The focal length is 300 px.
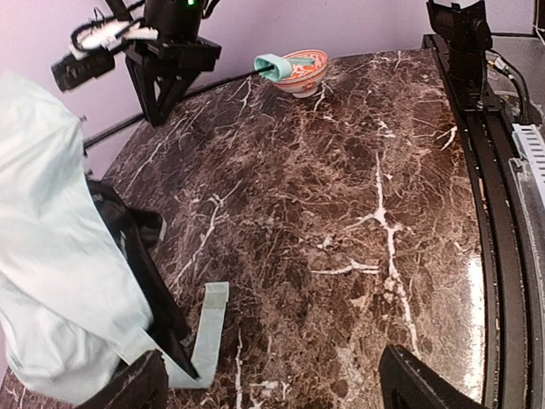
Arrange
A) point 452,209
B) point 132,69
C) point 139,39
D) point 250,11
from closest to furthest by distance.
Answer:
point 139,39 → point 132,69 → point 452,209 → point 250,11

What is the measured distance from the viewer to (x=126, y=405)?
0.061m

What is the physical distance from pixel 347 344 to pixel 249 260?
14.9 centimetres

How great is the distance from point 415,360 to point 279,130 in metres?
0.443

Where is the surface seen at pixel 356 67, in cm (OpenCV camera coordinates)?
(16.6, -26.9, 53.9)

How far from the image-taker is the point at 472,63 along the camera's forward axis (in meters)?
0.357

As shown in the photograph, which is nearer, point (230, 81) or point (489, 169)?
point (489, 169)

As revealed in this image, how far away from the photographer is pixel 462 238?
10.61 inches

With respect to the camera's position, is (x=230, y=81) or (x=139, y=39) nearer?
(x=139, y=39)

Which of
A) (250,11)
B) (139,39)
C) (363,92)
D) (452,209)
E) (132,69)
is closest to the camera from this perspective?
(139,39)

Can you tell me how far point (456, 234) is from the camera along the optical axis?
0.275m

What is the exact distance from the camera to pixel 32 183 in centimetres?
16.8

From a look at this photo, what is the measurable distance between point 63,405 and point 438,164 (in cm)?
60.2

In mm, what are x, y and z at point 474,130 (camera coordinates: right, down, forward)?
(280, -103, 346)

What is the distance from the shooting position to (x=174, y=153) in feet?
1.837

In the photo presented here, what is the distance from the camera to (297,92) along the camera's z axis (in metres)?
0.499

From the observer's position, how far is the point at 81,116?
601 millimetres

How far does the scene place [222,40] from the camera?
70.2cm

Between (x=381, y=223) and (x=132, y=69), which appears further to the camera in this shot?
(x=381, y=223)

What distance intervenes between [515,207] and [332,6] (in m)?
0.557

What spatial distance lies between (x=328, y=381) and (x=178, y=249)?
10.24 inches

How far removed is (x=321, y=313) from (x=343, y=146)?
0.769 ft

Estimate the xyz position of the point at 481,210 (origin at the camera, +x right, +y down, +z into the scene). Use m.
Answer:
(0.229, 0.006, 0.279)
